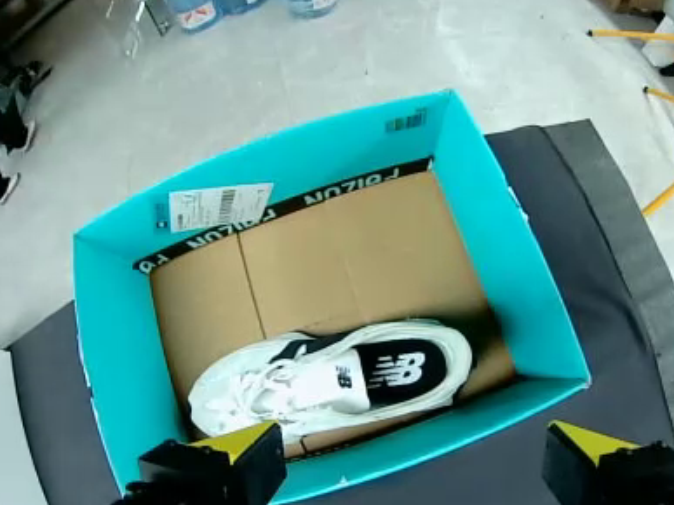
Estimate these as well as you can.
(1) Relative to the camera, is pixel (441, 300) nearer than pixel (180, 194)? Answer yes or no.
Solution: No.
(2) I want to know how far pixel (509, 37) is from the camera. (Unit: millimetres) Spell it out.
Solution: One thousand five hundred thirty-eight millimetres.
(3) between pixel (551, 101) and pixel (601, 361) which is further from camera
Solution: Pixel (551, 101).
